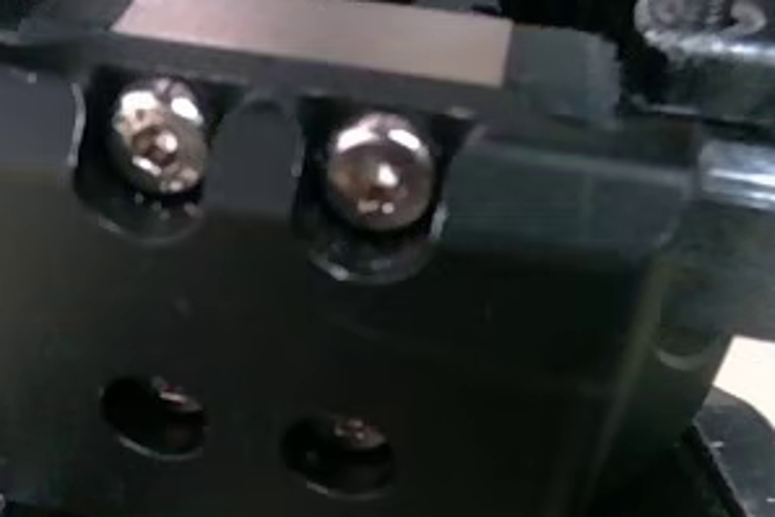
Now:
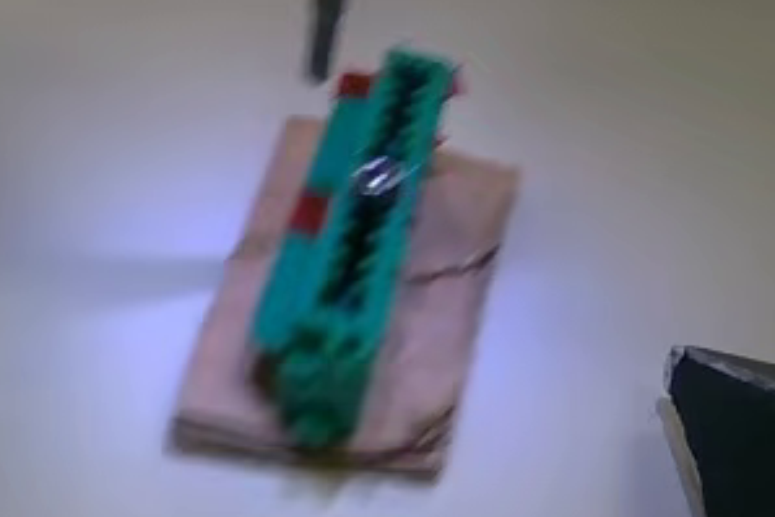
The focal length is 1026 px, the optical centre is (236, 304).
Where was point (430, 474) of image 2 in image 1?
out of view
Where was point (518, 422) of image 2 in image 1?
out of view
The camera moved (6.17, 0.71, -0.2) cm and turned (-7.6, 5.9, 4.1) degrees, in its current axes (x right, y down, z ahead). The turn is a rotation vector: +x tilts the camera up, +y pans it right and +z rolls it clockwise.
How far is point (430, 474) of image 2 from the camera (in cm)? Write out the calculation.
Match in image 1: out of view, so can't triangulate
Depth by eye ~ 10.0 cm
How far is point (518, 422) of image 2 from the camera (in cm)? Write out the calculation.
Match in image 1: out of view, so can't triangulate
Depth by eye ~ 10.5 cm
